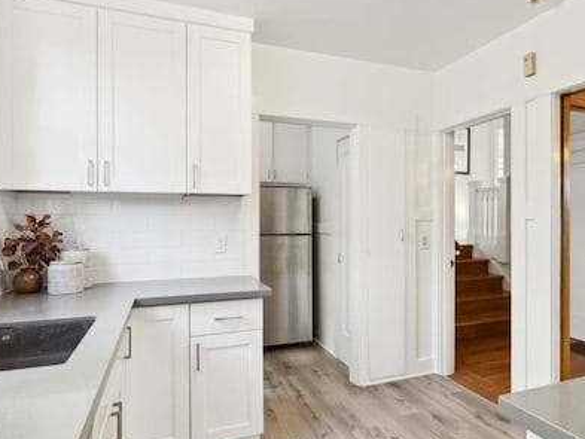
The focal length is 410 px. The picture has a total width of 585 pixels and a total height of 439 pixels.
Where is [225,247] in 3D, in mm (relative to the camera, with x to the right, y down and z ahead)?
(-423, 189, 2742)

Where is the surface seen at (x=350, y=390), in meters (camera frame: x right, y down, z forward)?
(0.45, 1.30, 3.03)

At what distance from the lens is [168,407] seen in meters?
2.12

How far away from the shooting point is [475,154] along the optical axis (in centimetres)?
552

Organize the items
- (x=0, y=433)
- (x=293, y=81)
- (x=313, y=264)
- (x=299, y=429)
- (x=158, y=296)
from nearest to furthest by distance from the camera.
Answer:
(x=0, y=433) < (x=158, y=296) < (x=299, y=429) < (x=293, y=81) < (x=313, y=264)

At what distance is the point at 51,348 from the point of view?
165 cm

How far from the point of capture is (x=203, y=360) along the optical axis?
7.10ft

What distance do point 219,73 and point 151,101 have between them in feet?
1.38

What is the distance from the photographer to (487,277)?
14.5ft

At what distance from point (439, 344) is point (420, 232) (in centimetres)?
94

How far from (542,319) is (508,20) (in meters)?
1.82

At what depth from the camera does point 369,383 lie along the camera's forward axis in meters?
3.09

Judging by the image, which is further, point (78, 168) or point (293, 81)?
point (293, 81)

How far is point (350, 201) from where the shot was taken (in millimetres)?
3192

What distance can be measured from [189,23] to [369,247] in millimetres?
1923

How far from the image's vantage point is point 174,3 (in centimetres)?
240

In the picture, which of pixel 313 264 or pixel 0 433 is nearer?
pixel 0 433

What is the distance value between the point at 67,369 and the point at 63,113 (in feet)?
5.28

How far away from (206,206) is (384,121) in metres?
1.52

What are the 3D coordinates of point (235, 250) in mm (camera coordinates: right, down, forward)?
(-358, 210, 2762)

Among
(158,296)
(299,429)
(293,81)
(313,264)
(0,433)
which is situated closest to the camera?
(0,433)

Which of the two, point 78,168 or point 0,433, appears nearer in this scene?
point 0,433

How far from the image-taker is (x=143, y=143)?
236 centimetres
